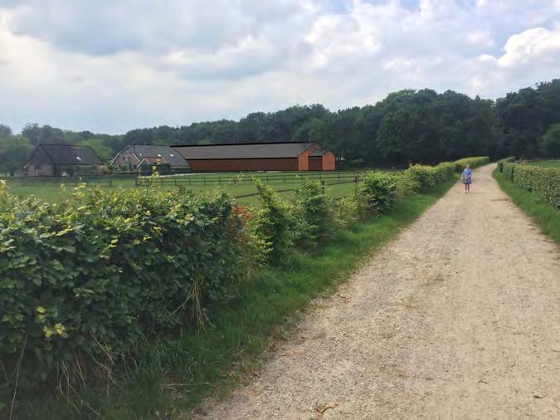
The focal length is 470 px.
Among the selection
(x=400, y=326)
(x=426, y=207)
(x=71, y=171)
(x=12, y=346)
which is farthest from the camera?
(x=71, y=171)

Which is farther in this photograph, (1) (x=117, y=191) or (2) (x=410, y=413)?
(1) (x=117, y=191)

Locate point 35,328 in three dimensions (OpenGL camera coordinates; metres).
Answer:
(-1.57, -0.76, -2.98)

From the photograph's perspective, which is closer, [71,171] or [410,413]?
[410,413]

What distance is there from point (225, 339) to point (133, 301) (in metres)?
1.34

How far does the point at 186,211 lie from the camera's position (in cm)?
471

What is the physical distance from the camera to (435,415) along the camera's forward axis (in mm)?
3551

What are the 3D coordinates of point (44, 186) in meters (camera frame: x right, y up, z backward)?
(-22.46, 2.25, -44.38)

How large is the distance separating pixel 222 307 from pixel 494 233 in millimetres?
9367

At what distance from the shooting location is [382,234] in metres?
12.0

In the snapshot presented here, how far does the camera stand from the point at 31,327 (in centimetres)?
297

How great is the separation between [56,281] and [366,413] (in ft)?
8.12

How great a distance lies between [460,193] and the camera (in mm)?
26203

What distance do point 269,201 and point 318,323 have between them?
8.67 ft

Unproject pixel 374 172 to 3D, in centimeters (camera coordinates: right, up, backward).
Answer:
(327, 131, -1609)

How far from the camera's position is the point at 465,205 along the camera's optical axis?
19922mm

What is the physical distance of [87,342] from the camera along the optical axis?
3326 millimetres

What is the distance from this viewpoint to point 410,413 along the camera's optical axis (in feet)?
11.8

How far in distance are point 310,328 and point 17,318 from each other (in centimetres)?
351

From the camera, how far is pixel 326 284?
746 cm

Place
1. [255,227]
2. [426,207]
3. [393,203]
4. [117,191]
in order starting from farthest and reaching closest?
[426,207], [393,203], [255,227], [117,191]

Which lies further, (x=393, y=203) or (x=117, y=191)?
(x=393, y=203)

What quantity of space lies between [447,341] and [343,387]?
1.60 m
